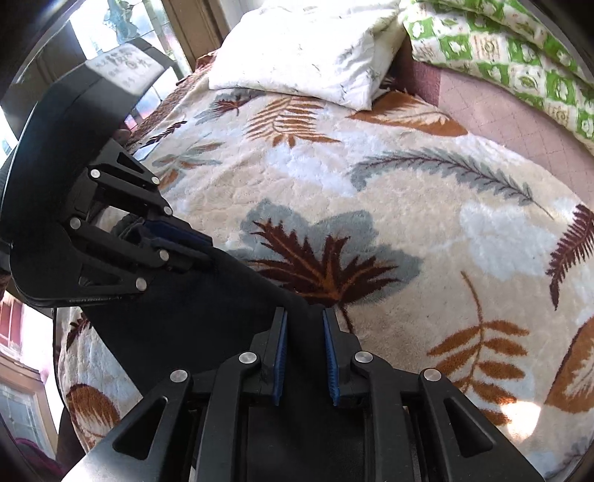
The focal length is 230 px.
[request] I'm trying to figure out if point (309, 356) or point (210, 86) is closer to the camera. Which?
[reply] point (309, 356)
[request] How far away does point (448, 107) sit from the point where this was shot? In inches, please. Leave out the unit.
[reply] 9.5
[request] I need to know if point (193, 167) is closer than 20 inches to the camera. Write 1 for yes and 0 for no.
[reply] 1
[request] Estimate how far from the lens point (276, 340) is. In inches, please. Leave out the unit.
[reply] 3.4
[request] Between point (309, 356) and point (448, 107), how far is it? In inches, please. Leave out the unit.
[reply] 14.9
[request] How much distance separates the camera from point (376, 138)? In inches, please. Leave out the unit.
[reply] 9.2
